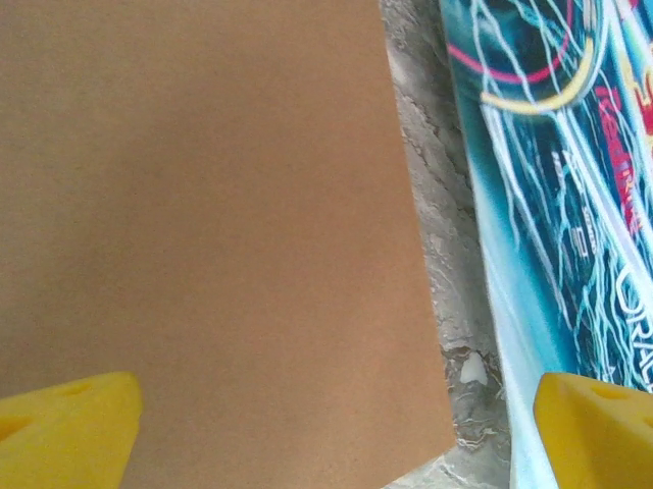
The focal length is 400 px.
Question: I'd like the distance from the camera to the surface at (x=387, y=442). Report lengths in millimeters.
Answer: I'd say 191 millimeters.

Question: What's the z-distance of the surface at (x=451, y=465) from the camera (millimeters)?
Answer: Roughly 211 millimeters.

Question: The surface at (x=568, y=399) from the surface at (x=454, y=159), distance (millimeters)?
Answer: Estimated: 175 millimeters.

